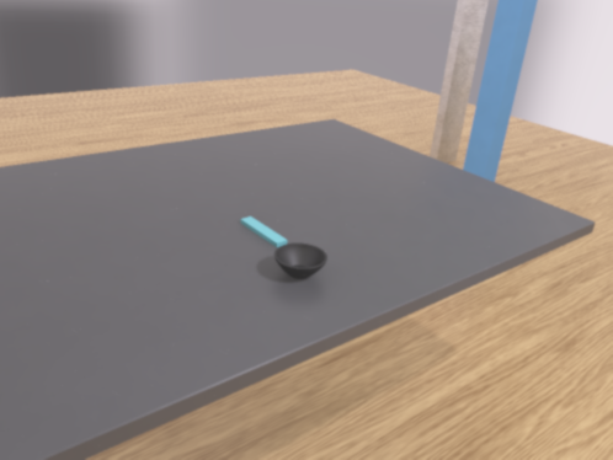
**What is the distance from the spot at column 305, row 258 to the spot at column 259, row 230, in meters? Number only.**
0.143

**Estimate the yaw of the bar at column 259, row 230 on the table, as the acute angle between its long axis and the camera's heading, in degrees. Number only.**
42

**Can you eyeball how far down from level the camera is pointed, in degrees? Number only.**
26

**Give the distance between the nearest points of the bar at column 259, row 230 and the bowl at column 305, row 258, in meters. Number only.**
0.060

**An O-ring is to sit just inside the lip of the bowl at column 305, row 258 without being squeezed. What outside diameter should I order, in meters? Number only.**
0.083

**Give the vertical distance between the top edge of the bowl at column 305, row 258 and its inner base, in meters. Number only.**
0.031

